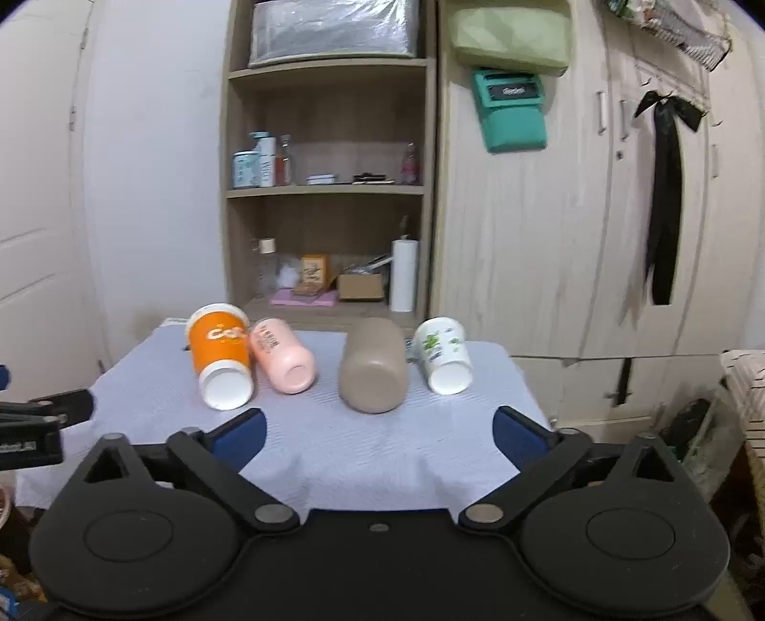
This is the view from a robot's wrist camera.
Q1. Using column numbers that increase to the right, is the column of the orange paper cup at (216, 330) the smaller number compared with the taupe cup at (373, 367)?
a) yes b) no
A1. a) yes

Q2. Dragging the orange paper cup at (216, 330) to the right in the image: away from the centre or toward the centre?
a) toward the centre b) away from the centre
A2. a) toward the centre

